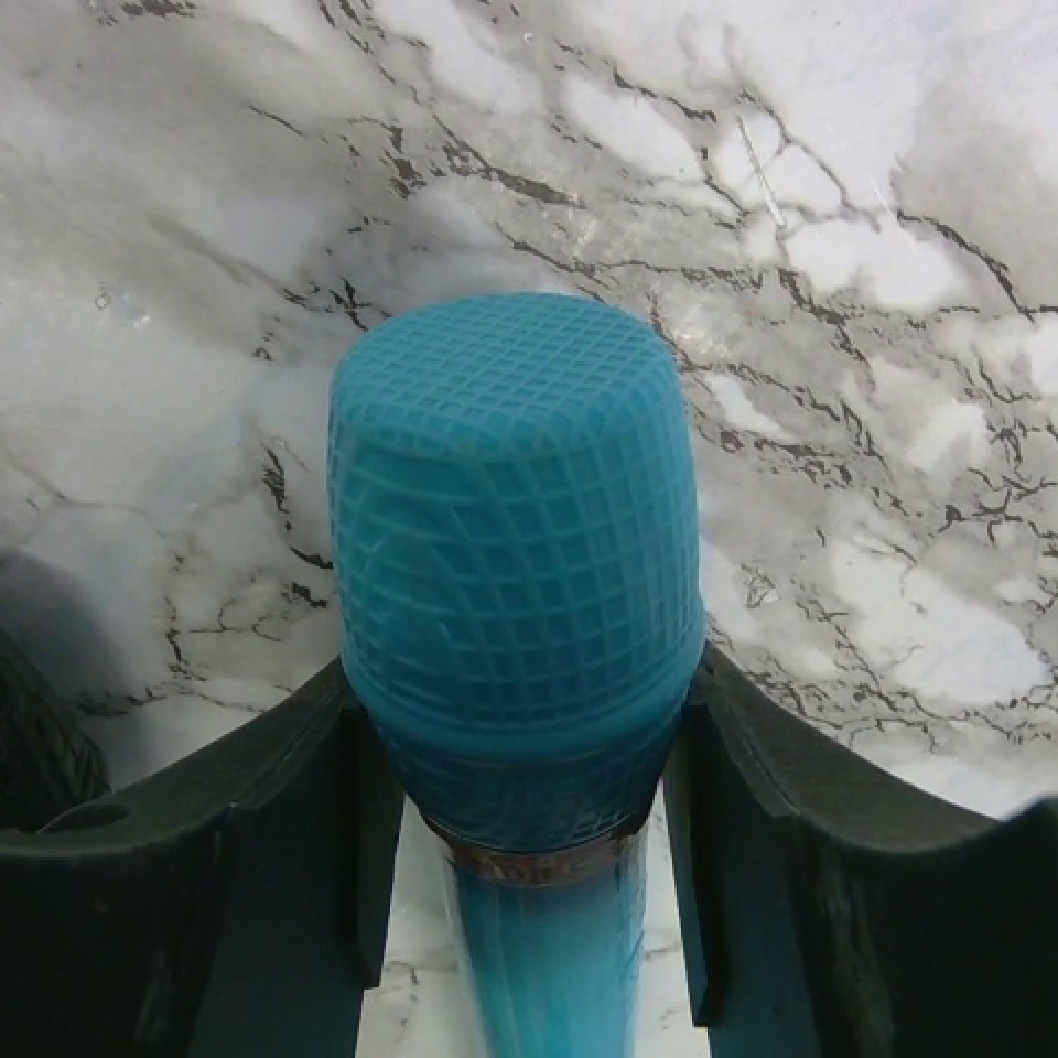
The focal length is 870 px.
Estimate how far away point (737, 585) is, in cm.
16.7
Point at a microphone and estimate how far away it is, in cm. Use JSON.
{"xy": [510, 468], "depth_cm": 8.8}
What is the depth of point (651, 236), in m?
0.132
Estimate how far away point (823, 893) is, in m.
0.054
